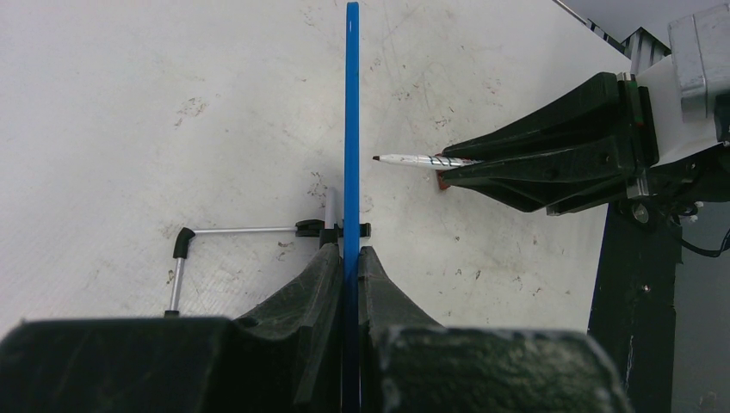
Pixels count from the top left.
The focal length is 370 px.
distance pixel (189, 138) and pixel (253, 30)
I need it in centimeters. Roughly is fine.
15

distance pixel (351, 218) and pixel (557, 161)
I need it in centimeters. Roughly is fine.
17

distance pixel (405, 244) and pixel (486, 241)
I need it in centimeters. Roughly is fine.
10

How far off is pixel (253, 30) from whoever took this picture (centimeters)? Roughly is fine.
40

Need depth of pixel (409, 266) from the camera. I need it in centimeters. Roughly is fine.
38

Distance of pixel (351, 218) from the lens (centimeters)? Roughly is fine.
13

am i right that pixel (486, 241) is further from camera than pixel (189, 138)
Yes.

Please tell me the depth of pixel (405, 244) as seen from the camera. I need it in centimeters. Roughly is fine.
38

